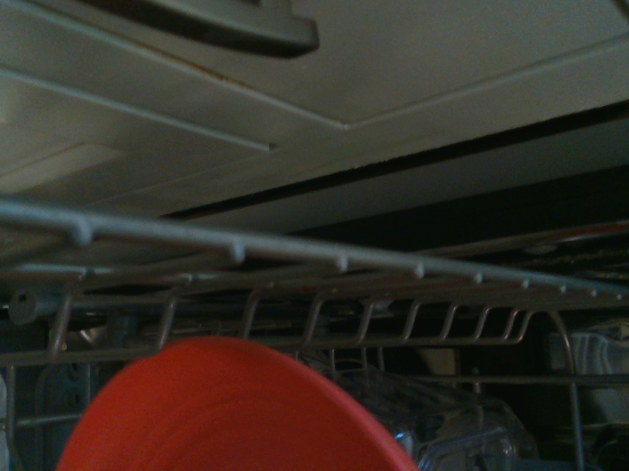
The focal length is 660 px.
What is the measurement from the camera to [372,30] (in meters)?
0.22

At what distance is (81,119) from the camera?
282 millimetres

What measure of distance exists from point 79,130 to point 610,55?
220mm

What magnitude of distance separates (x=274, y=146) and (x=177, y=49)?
11.8 cm

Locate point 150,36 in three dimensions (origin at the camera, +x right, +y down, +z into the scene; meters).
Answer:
(-0.053, -0.064, 0.214)

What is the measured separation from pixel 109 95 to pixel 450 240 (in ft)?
0.72

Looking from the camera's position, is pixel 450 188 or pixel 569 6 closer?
pixel 569 6

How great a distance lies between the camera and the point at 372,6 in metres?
0.20

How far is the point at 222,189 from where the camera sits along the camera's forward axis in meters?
0.42

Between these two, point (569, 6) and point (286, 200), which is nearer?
point (569, 6)

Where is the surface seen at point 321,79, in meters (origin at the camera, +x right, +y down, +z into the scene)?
(0.003, -0.060, 0.253)

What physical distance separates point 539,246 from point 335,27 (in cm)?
21.7

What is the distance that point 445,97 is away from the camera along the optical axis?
281 millimetres

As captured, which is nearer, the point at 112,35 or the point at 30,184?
the point at 112,35

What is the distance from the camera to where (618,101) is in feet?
0.96

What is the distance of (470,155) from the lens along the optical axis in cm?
35.4

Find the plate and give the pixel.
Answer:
[236, 428]

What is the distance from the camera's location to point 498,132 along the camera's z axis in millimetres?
333
